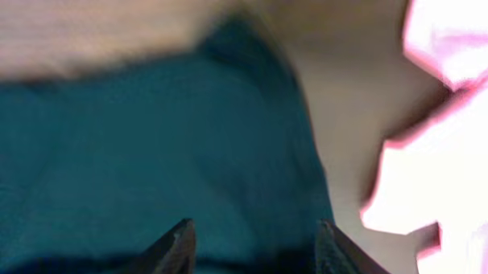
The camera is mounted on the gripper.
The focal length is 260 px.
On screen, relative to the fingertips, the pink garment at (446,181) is higher.
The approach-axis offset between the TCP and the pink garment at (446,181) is 9.5 cm.
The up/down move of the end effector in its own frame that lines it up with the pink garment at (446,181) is 3.6 cm down.
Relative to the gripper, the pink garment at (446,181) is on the right.
